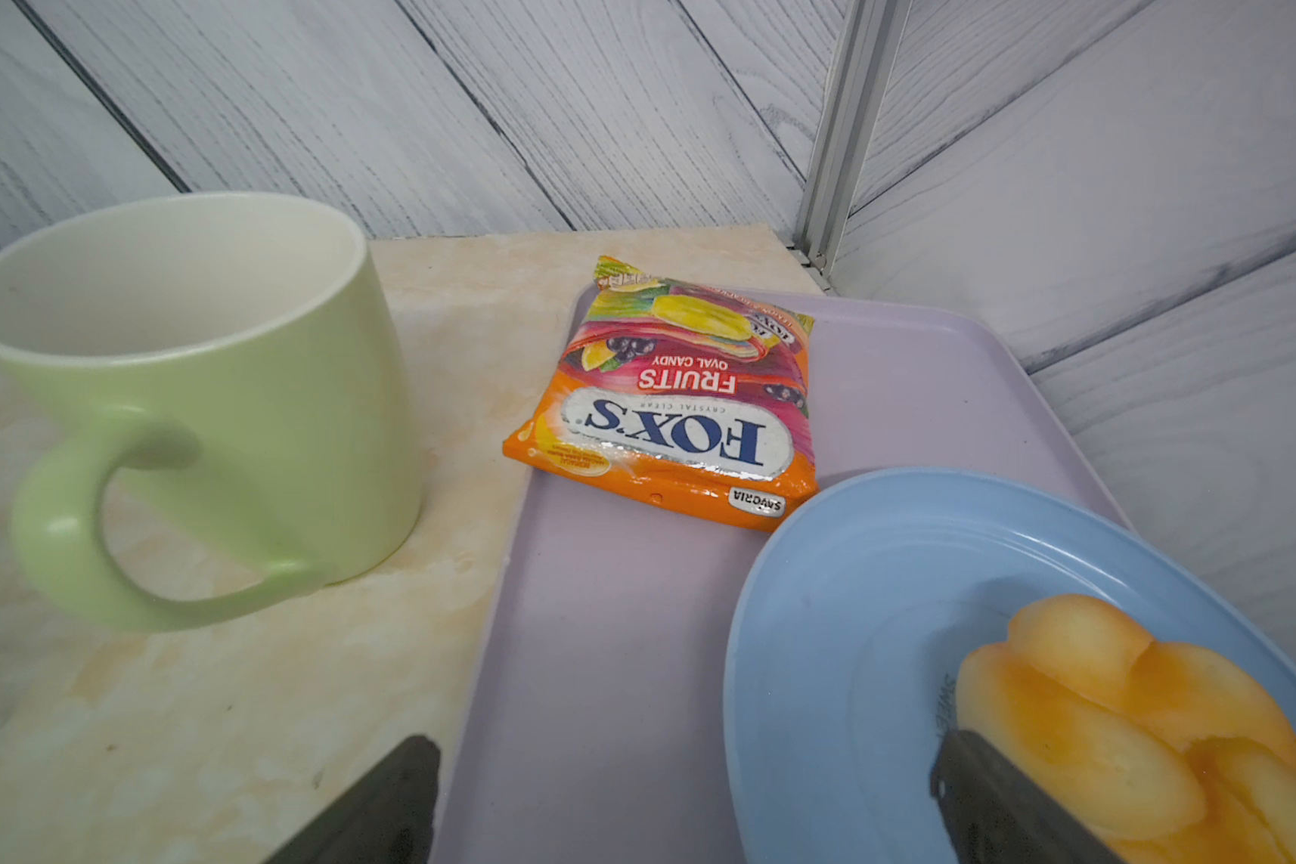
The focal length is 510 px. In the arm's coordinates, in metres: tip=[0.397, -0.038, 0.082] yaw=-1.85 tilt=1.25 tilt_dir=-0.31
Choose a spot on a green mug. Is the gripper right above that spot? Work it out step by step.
Green mug: at (187, 323)
Going straight down, the gripper lands at: (667, 824)
Offset right in the picture ~ -0.158 m
Offset up in the picture ~ 0.107 m
Picture right, in the arm's axes = (cos(yaw), sin(yaw)) = (cos(-1.85), sin(-1.85)) = (-0.276, -0.961)
Picture up, in the arm's axes = (-sin(yaw), cos(yaw)) = (0.961, -0.276)
Move = offset right * picture right + offset up * picture up = -0.158 * (-0.276, -0.961) + 0.107 * (0.961, -0.276) = (0.146, 0.122) m
New position = tip + move = (0.397, -0.038) + (0.146, 0.122) = (0.543, 0.084) m
Length of the move = sqrt(0.146**2 + 0.122**2) = 0.190 m
Lined up (within 0.02 m)? 0.190 >= 0.02, so no
